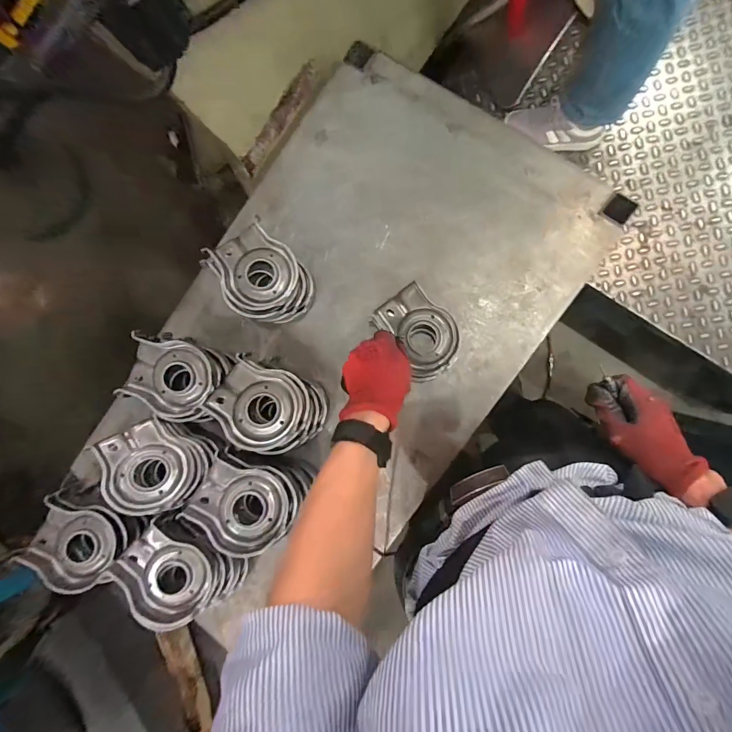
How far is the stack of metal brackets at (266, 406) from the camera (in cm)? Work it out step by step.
Edge pixels: (217, 388), (315, 436)
Physical span ≈ 15.6 cm
Span in pixels = √((315 − 217)² + (436 − 388)²) = 109 px
Focal length ≈ 360 px
Depth = focal length × physical span ÷ span in pixels = 360 × 15.6 ÷ 109 = 51.5 cm
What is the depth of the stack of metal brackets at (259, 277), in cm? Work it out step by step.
Edge pixels: (243, 229), (298, 319)
Physical span ≈ 15.6 cm
Span in pixels = √((298 − 243)² + (319 − 229)²) = 105 px
Depth = focal length × physical span ÷ span in pixels = 360 × 15.6 ÷ 105 = 53.5 cm
